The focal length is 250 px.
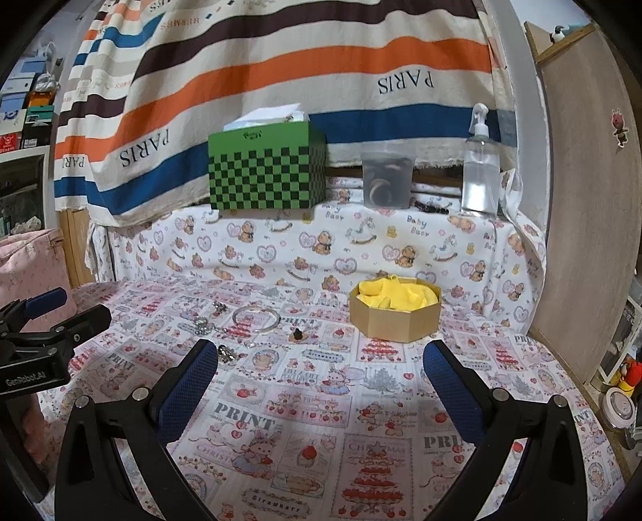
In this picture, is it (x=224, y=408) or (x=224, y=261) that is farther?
(x=224, y=261)

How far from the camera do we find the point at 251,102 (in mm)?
399

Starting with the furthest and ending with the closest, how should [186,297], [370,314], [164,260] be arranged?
1. [164,260]
2. [186,297]
3. [370,314]

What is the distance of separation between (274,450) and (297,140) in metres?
0.362

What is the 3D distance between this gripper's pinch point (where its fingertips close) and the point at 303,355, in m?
0.139

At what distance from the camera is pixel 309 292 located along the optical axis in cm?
40.2

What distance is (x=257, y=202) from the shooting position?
0.364 meters

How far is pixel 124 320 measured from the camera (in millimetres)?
290

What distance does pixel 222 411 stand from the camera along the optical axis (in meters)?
0.175

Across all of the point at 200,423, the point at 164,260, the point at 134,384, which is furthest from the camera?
the point at 164,260

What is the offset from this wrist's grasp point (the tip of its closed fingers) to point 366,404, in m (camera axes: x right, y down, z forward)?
(0.038, 0.080, 0.060)

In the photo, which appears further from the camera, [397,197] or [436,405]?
[397,197]

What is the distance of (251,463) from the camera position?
5.19 inches

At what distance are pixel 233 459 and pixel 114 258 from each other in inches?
27.09

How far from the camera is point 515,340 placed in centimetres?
26.6

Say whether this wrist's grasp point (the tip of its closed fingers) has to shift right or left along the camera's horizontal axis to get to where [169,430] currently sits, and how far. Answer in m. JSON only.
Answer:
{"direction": "left", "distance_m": 0.050}

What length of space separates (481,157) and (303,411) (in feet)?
1.484

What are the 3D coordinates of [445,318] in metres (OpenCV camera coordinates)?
(0.184, 0.071, 0.327)

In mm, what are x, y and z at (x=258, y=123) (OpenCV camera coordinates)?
(-104, -245, 347)

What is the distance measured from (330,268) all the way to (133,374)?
32.2 cm

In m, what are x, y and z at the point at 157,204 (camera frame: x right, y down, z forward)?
(-0.335, -0.136, 0.412)

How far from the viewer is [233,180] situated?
35.6 centimetres

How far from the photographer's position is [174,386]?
0.065 meters

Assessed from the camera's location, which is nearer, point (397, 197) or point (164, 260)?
point (397, 197)

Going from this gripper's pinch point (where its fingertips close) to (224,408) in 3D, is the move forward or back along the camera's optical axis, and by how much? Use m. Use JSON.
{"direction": "forward", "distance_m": 0.049}

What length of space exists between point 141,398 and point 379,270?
14.36 inches

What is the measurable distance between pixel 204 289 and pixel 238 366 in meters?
0.215
